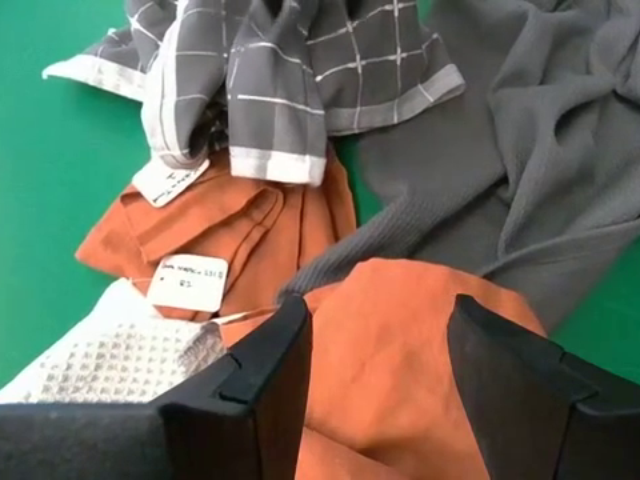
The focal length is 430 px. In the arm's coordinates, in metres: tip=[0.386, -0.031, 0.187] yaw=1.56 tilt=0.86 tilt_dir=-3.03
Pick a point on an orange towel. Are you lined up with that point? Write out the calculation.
Orange towel: pixel (402, 348)
Going straight down, the gripper lands at: (392, 385)
Offset right in the picture ≈ 0.005 m
Offset up in the picture ≈ 0.015 m
Picture right, in the arm's axes = (cos(yaw), sin(yaw)) = (cos(1.56), sin(1.56)) = (0.011, 1.000)
Picture up, in the arm's axes = (-sin(yaw), cos(yaw)) = (-1.000, 0.011)
Move = offset right × picture right + offset up × picture up = 0.005 × (0.011, 1.000) + 0.015 × (-1.000, 0.011) = (-0.015, 0.005) m
Goal = tip + move = (0.386, -0.031) + (-0.015, 0.005) = (0.371, -0.026) m
Length of the move = √((-0.015)² + 0.005²) = 0.016 m
Lined up (within 0.02 m)? 0.016 < 0.02, so yes
